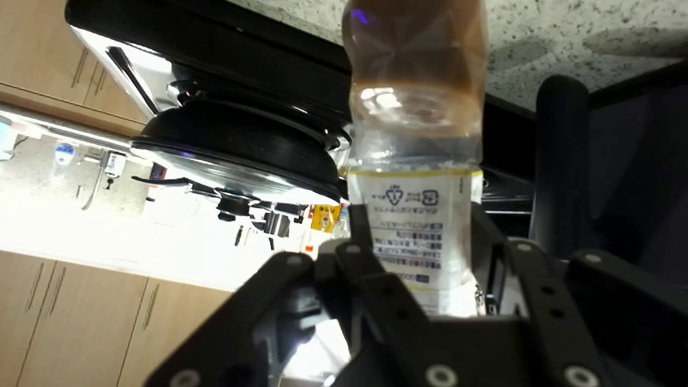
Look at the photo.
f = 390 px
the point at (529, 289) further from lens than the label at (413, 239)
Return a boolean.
false
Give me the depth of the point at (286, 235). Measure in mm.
Roughly 2022 millimeters from the viewpoint.
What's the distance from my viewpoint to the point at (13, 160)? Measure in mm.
Roughly 2101 millimeters.
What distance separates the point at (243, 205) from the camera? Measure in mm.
Roughly 506 millimeters.
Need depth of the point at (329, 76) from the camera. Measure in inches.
Around 14.4 inches.
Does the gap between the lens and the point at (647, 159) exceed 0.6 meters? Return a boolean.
false
